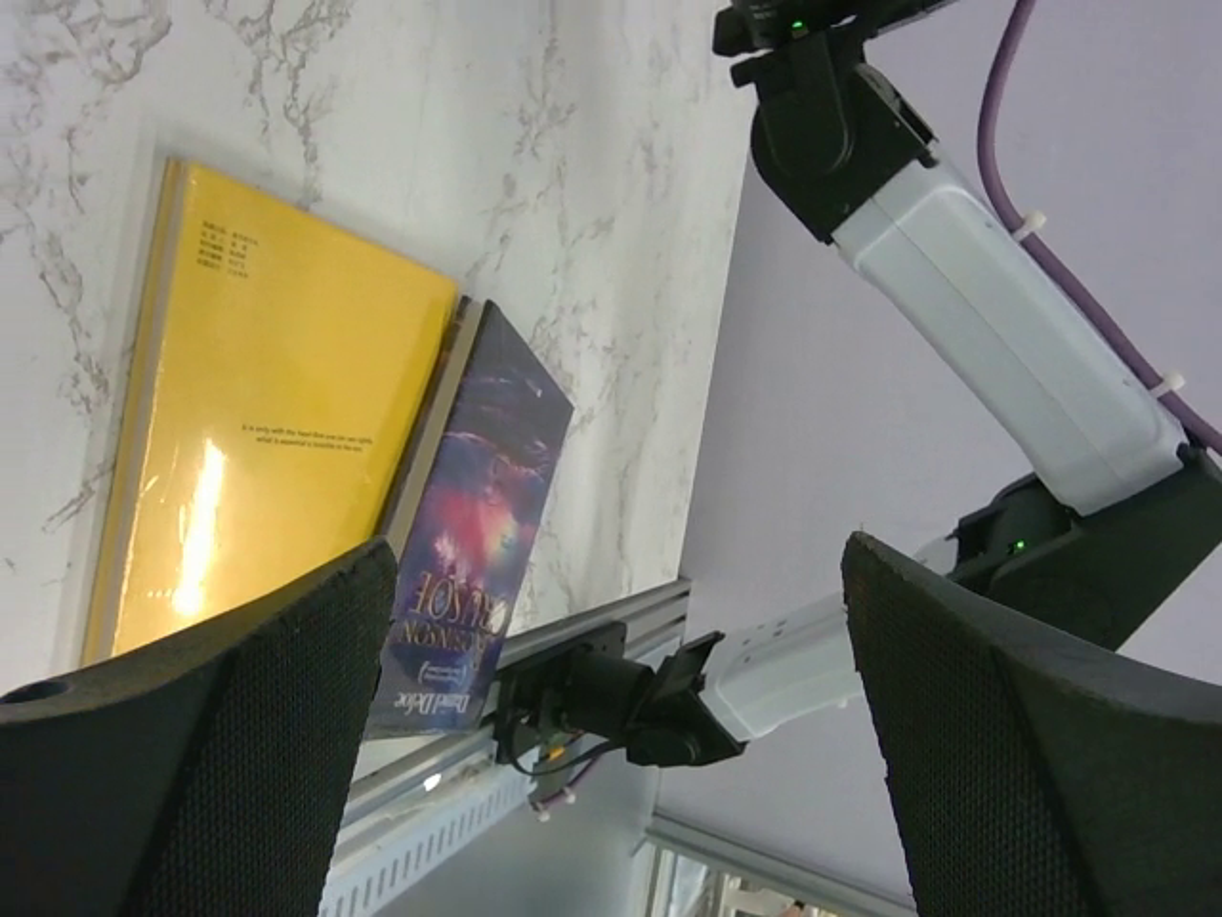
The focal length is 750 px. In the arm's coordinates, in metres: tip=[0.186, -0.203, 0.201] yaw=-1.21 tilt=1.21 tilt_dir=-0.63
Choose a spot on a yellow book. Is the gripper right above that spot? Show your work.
Yellow book: pixel (291, 335)
Where the gripper would land: (34, 436)
Error right in the image ≈ 0.088 m
Error up in the image ≈ 0.017 m
Image right, in the arm's axes = (cos(yaw), sin(yaw)) = (cos(-1.21), sin(-1.21)) = (0.353, -0.936)
Image up, in the arm's axes = (-sin(yaw), cos(yaw)) = (0.936, 0.353)
Move = error right × image right + error up × image up = 0.088 × (0.353, -0.936) + 0.017 × (0.936, 0.353) = (0.047, -0.076) m
New position = tip + move = (0.186, -0.203) + (0.047, -0.076) = (0.233, -0.279) m
Distance to move = √(0.047² + (-0.076)²) = 0.089 m
Lined up (within 0.02 m)? 0.089 ≥ 0.02, so no
